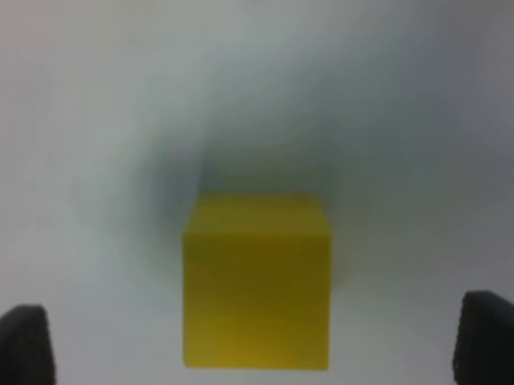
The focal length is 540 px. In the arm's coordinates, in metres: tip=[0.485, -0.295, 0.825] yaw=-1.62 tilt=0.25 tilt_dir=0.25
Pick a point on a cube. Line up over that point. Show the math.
Cube: pixel (257, 261)
Where the gripper would land: (243, 282)
Gap right in the picture: about 0.004 m
Gap up in the picture: about 0.006 m
Picture right, in the arm's axes = (cos(yaw), sin(yaw)) = (cos(-1.62), sin(-1.62)) = (-0.049, -0.999)
Picture up, in the arm's axes = (-sin(yaw), cos(yaw)) = (0.999, -0.049)
Move = gap right * picture right + gap up * picture up = 0.004 * (-0.049, -0.999) + 0.006 * (0.999, -0.049) = (0.006, -0.004) m
New position = tip + move = (0.485, -0.295) + (0.006, -0.004) = (0.491, -0.299) m
Distance to move = sqrt(0.006^2 + (-0.004)^2) = 0.007 m
Lined up to begin with (within 0.02 m)? 0.007 < 0.02, so yes
